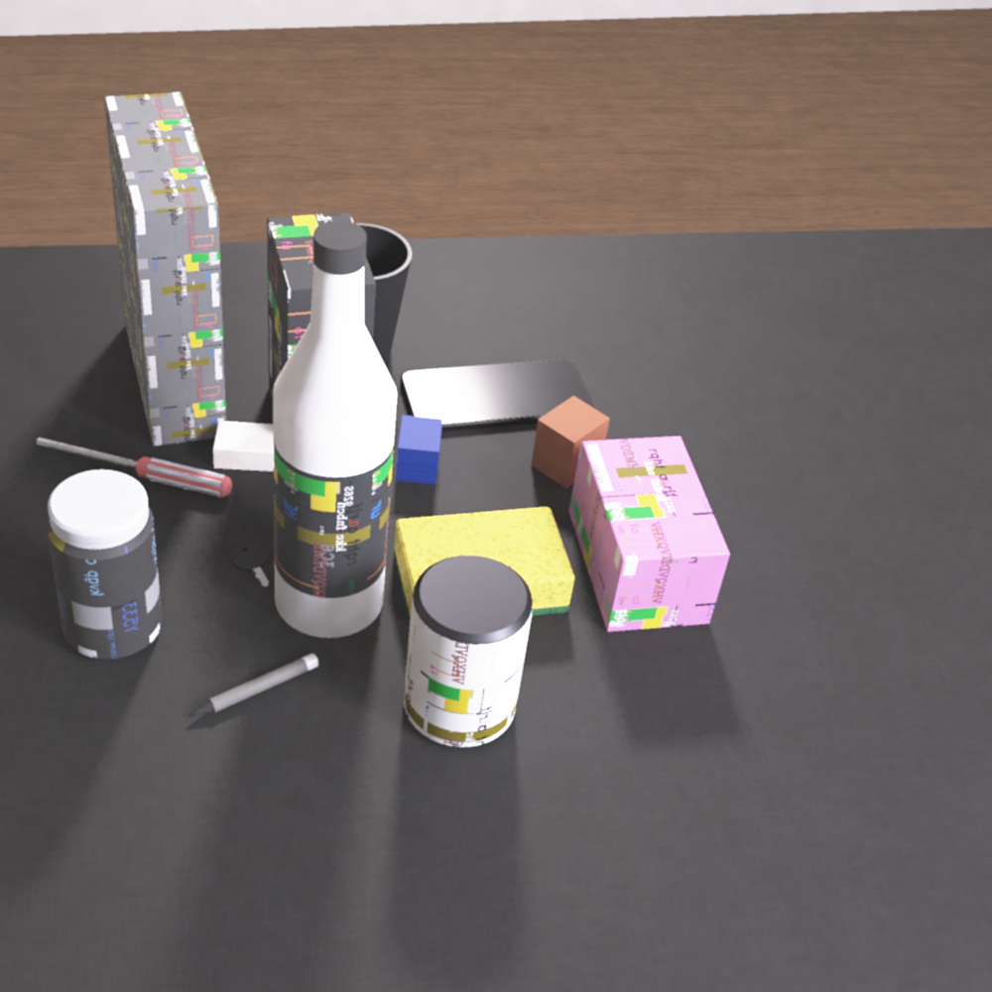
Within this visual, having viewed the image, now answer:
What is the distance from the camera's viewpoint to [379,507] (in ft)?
3.081

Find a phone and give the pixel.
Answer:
(492, 393)

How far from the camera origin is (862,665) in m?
1.030

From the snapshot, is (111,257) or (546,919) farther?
(111,257)

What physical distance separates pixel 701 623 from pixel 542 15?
2920 millimetres

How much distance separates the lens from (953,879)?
90.7 centimetres

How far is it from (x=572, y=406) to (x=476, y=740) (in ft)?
1.017

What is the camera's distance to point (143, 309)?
3.394ft

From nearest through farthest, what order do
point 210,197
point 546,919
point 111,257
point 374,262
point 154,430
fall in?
point 546,919 → point 210,197 → point 154,430 → point 374,262 → point 111,257

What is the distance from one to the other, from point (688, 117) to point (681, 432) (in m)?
2.345

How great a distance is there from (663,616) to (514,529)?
12.2cm

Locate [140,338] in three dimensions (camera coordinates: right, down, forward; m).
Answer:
(-0.265, -0.117, 1.087)

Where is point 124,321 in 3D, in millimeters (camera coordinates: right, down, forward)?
(-314, -147, 1232)

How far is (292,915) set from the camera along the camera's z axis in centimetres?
84.4

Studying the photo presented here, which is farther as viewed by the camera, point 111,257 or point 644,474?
point 111,257

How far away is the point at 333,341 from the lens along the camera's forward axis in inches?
33.63

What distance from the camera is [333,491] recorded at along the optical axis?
0.906m

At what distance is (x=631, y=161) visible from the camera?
10.509ft
